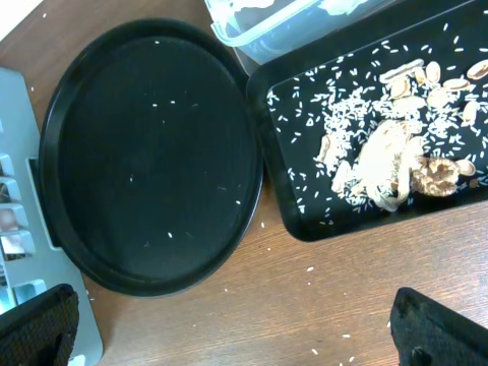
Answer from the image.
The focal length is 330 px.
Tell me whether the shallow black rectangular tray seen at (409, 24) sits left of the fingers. No.
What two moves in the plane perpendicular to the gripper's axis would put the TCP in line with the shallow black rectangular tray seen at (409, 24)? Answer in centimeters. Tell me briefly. It's 17.0 centimeters right and 7.8 centimeters up.
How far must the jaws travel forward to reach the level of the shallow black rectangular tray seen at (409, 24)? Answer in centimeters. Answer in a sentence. The axial distance from the jaws to the shallow black rectangular tray seen at (409, 24) is 28.4 centimeters.
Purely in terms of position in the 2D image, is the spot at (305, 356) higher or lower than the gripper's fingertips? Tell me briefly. The spot at (305, 356) is lower in the 2D image.
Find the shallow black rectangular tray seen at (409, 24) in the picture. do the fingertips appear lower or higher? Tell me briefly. The fingertips are lower in the picture.
